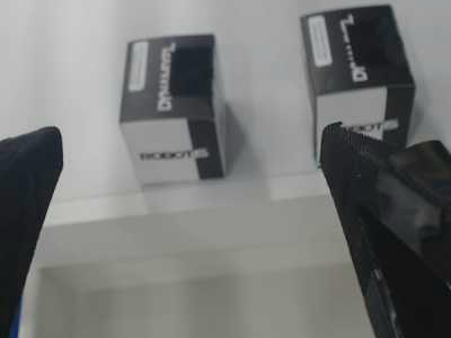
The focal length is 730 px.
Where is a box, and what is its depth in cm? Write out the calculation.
Position in the image: (174, 105)
Edge pixels: (167, 38), (177, 180)
Size in pixels = √((177 - 167)² + (180 - 38)²) = 142 px
Actual size ≈ 7.6 cm
Depth = focal length · actual size / size in pixels = 730 · 7.6 / 142 = 39.1 cm
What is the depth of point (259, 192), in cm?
38.1
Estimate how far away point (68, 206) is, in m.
0.39
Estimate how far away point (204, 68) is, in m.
0.37
